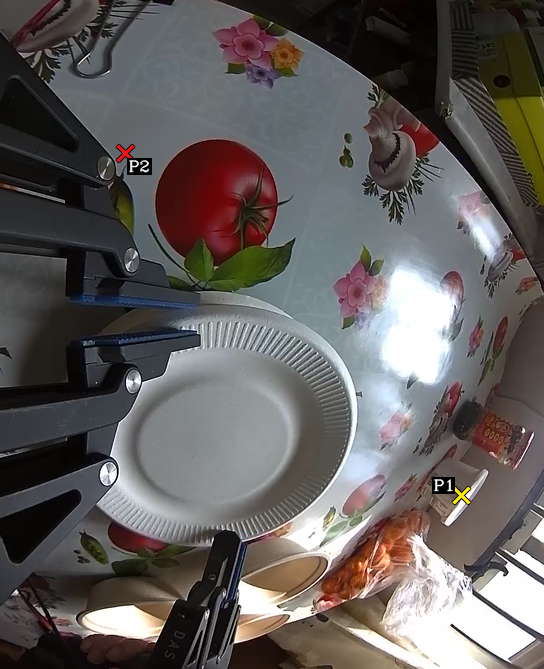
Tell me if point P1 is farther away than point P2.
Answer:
yes
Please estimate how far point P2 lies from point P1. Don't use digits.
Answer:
fifty-seven centimetres
